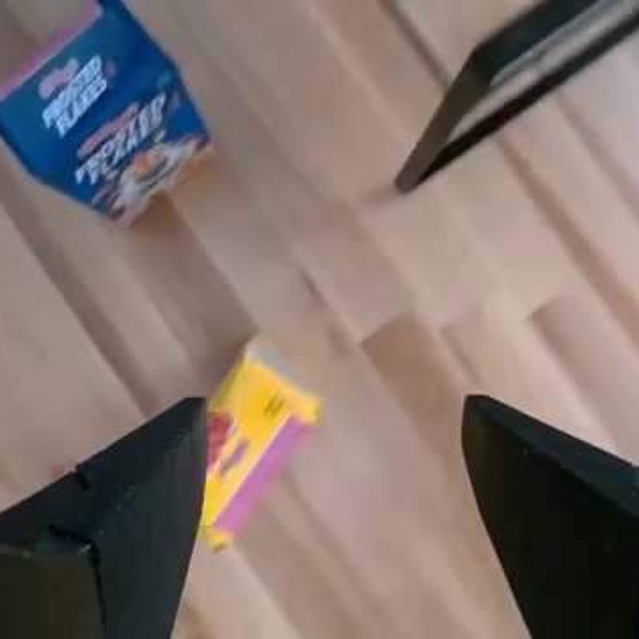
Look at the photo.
**Question:** Is the gripper going to be short of the blue cereal box @ (93,114) even after moving 5.8 cm in the direction it points?
**Answer:** yep

**Question:** To center the blue cereal box @ (93,114) on the gripper's axis, what sideways and vertical motion is required?
**Answer:** 8.8 cm left, then 5.2 cm up

